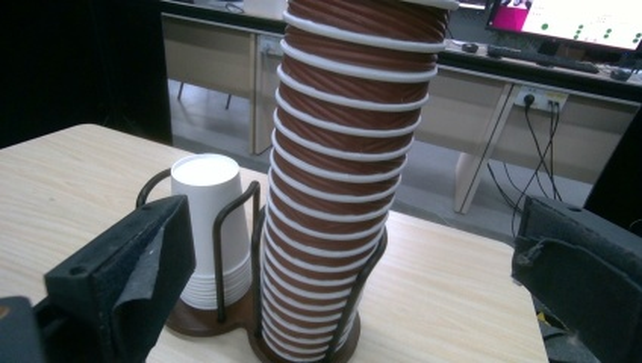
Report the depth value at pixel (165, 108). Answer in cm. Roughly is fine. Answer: 141
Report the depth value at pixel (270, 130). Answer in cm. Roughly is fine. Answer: 194
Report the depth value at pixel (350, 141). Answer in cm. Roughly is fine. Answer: 17
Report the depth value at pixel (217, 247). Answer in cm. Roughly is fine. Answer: 26
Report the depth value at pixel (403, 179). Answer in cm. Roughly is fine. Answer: 192
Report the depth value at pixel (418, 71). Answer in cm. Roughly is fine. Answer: 16
